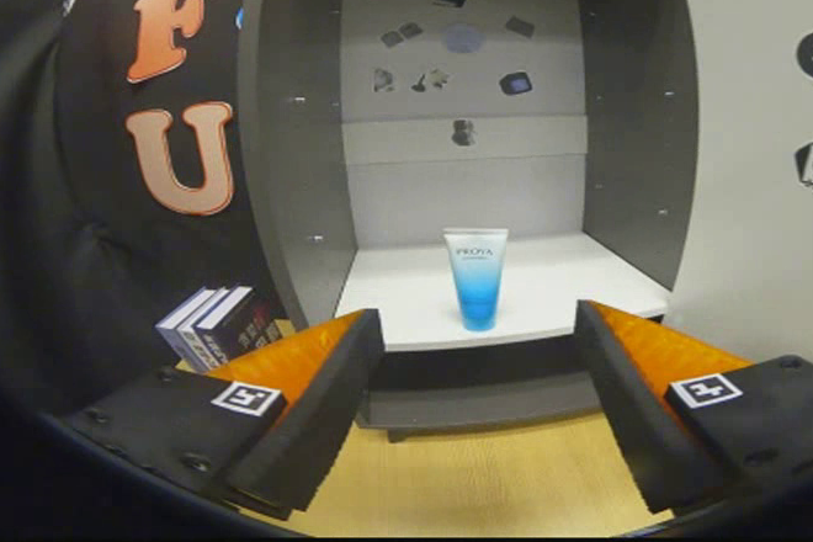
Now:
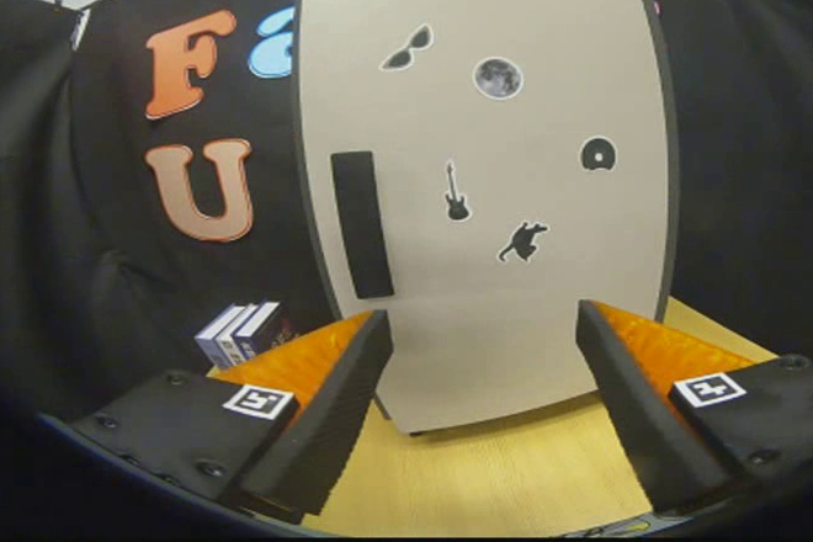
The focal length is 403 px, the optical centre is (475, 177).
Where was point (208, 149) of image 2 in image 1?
[189, 114]
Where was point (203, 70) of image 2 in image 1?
[189, 30]
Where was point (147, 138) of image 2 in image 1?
[128, 103]
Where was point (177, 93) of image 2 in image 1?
[161, 54]
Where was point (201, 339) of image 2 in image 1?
[163, 328]
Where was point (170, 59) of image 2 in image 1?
[156, 20]
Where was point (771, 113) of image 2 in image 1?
hidden
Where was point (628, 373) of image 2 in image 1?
on the gripper
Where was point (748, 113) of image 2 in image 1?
hidden
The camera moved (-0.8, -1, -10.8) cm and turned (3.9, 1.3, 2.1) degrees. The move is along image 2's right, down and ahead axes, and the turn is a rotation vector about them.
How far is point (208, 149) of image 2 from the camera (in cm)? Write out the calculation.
In image 1: (189, 114)
Lens distortion: too large to triangulate
Estimated depth: about 83.7 cm
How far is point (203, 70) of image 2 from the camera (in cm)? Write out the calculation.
In image 1: (189, 30)
Lens distortion: too large to triangulate
Estimated depth: about 83.1 cm
